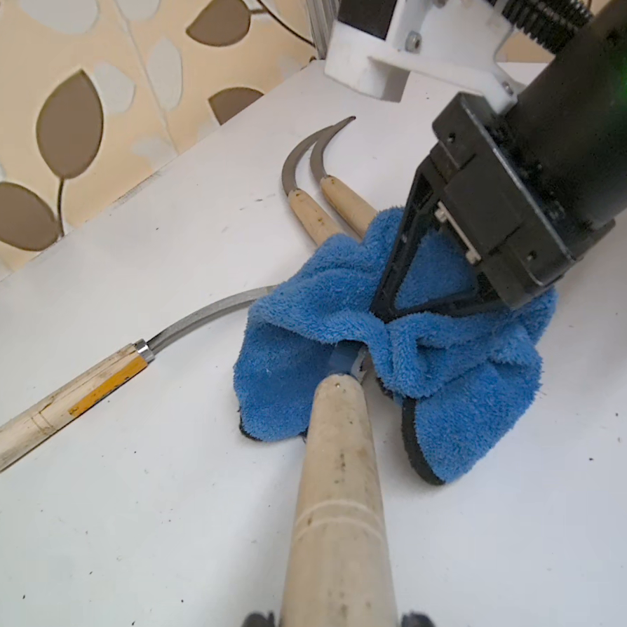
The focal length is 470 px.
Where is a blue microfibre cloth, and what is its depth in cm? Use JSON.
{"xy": [459, 367], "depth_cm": 22.7}
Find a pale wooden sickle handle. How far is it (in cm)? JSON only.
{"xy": [5, 446], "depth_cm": 34.0}
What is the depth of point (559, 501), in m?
0.23
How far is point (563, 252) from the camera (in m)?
0.16
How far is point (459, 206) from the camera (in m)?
0.17
